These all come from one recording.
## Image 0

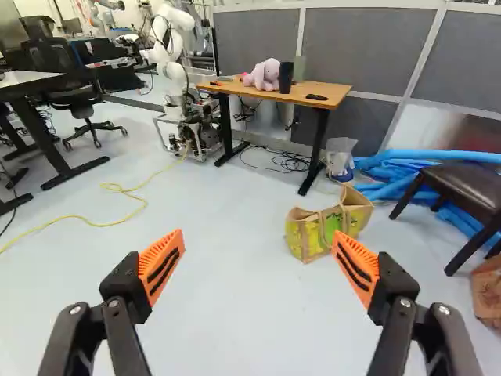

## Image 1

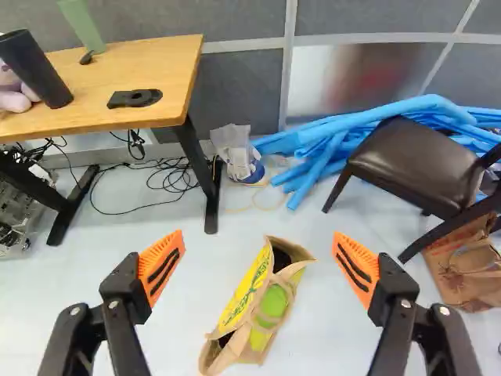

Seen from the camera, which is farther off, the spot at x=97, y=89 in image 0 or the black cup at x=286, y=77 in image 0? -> The spot at x=97, y=89 in image 0, it's more distant.
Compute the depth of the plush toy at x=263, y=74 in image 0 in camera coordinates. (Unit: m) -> Approximately 1.21 m.
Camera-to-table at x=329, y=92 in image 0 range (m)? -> Somewhere near 1.26 m.
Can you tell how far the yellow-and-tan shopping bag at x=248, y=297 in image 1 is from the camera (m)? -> I'd say 0.65 m.
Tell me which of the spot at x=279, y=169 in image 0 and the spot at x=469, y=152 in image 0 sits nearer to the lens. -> The spot at x=469, y=152 in image 0 is closest.
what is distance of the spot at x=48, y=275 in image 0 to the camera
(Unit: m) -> 1.02 m or so.
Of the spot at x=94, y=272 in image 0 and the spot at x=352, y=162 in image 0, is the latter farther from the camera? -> yep
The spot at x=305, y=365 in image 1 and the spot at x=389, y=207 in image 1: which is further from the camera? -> The spot at x=389, y=207 in image 1 is the more distant one.
